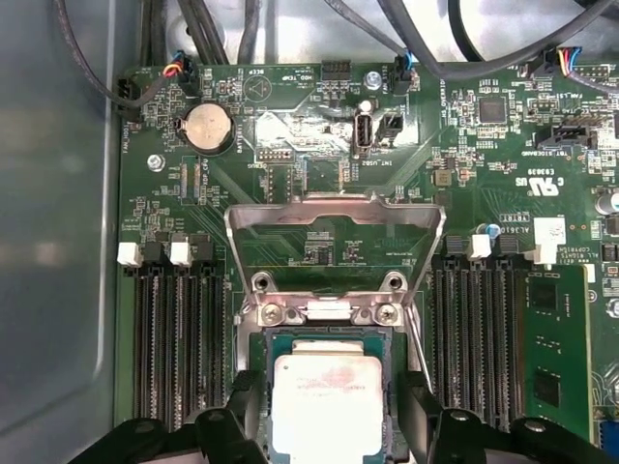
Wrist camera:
how much further is pixel (237, 263) than pixel (486, 427) from the cam
a: 13 cm b: 3 cm c: 6 cm d: 28 cm
Answer: c
Please estimate how far pixel (587, 174) lies from pixel (463, 157). No need to be exact.
Answer: 5 cm
How far into the scene is pixel (404, 60), counting from the camera?
a: 4 cm b: 2 cm c: 15 cm d: 8 cm
Answer: c
Depth reading at the cpu cover @ (334, 201)?
a: 16 cm b: 3 cm c: 2 cm d: 7 cm
Answer: a
What's the camera depth reading for pixel (81, 89)?
a: 14 cm b: 21 cm
Answer: a
Let me check the distance from the cpu cover @ (334, 201) to pixel (237, 263).
a: 3 cm b: 1 cm c: 5 cm
Answer: c
